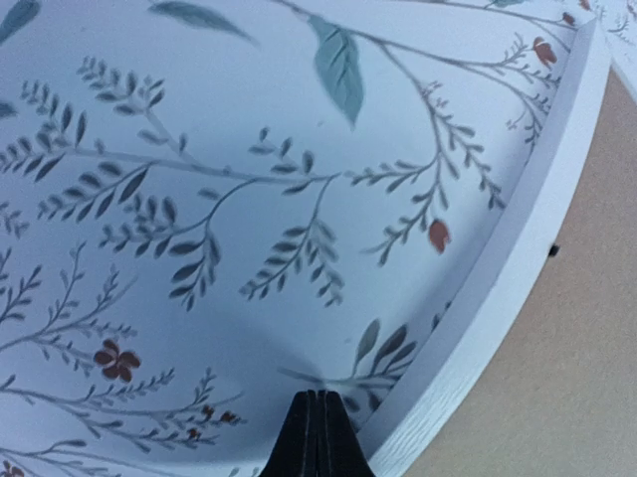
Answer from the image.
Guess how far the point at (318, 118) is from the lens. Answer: 3.8 inches
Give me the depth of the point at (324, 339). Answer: 3.8 inches
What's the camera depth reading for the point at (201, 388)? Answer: 3.6 inches
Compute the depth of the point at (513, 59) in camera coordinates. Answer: 4.2 inches
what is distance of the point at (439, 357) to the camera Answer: 3.8 inches
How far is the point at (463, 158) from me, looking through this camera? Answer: 4.0 inches
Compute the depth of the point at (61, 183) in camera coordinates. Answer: 3.3 inches
